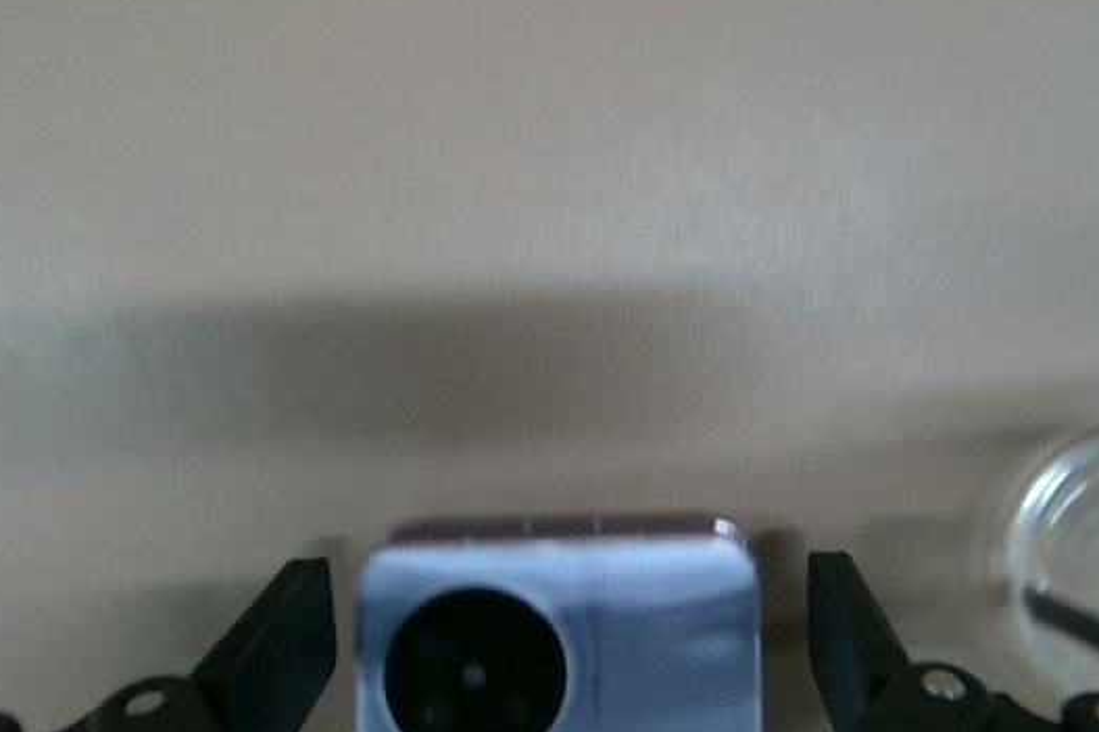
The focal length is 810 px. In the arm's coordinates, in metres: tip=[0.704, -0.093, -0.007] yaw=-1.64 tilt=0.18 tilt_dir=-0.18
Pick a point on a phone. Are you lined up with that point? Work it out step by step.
Phone: at (557, 649)
Where the gripper would land: (571, 570)
Error right in the image ≈ -0.001 m
Error up in the image ≈ -0.009 m
Image right, in the arm's axes = (cos(yaw), sin(yaw)) = (cos(-1.64), sin(-1.64)) = (-0.069, -0.998)
Image up, in the arm's axes = (-sin(yaw), cos(yaw)) = (0.998, -0.069)
Move = error right × image right + error up × image up = -0.001 × (-0.069, -0.998) + (-0.009) × (0.998, -0.069) = (-0.009, 0.002) m
Goal = tip + move = (0.704, -0.093) + (-0.009, 0.002) = (0.695, -0.091) m
Distance to move = √((-0.009)² + 0.002²) = 0.009 m
Lined up (within 0.02 m)? 0.009 < 0.02, so yes
